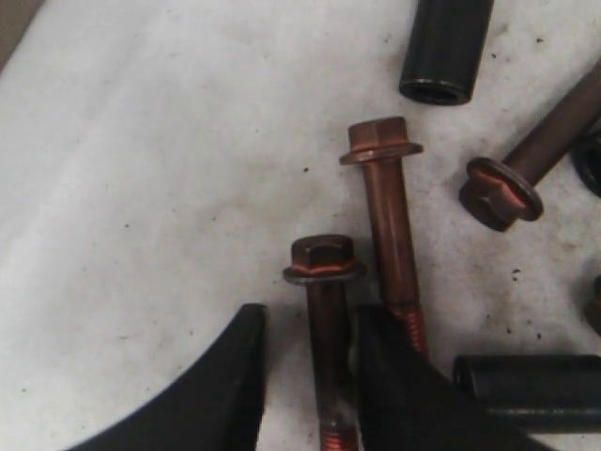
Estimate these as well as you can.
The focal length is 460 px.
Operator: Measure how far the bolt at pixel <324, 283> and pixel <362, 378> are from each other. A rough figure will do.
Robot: Somewhere around 2 cm.
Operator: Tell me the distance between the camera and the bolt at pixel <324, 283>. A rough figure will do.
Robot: The camera is 11 cm from the bolt at pixel <324, 283>.
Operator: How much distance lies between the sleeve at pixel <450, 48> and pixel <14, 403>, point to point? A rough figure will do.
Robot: Best guess: 14 cm.
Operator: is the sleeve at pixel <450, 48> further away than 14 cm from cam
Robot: No
